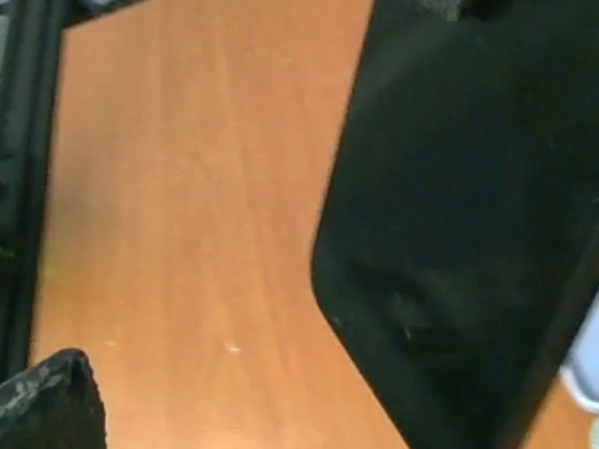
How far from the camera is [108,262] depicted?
1.596ft

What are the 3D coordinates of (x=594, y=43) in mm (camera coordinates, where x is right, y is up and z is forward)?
(41, 25, 91)

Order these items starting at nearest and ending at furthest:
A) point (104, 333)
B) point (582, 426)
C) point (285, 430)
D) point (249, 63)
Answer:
point (582, 426) < point (285, 430) < point (104, 333) < point (249, 63)

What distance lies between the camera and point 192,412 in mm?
411

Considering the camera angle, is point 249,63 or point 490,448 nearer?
point 490,448

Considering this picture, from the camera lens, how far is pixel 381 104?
0.137 metres

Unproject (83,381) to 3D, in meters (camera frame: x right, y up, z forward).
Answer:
(-0.027, -0.020, 0.095)

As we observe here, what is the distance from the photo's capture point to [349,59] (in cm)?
50.0

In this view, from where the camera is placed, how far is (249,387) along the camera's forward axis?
40.5 centimetres

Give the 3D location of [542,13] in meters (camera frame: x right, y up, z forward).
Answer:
(0.036, 0.031, 0.098)

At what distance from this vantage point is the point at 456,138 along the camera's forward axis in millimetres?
119

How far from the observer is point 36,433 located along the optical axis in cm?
8.4

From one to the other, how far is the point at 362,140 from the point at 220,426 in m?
0.290

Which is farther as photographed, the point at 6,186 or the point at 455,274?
the point at 6,186

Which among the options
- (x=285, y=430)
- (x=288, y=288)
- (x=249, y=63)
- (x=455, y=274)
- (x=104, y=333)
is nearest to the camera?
(x=455, y=274)

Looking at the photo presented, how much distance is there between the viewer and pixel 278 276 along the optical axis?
432 mm

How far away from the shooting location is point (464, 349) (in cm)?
12.4

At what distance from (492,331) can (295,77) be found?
0.413m

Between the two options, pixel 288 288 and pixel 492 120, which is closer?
pixel 492 120

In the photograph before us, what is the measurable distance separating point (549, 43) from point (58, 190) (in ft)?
1.606

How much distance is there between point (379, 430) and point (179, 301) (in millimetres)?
152

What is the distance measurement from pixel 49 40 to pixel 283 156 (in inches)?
11.46
